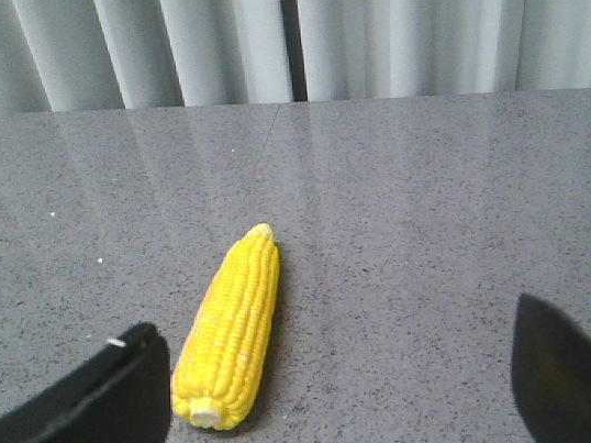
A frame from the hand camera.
**Question:** Which horizontal and vertical shift centers the end effector on the corn seen at (x=216, y=376)? [cm] Answer in JSON. Positive means right and down.
**Answer:** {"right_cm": -7.0, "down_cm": 12.4}

**Question:** If the gripper moves 7 centimetres in the direction it points, is it still short of the corn seen at (x=216, y=376), or not? Answer in JSON.
**Answer:** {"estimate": true}

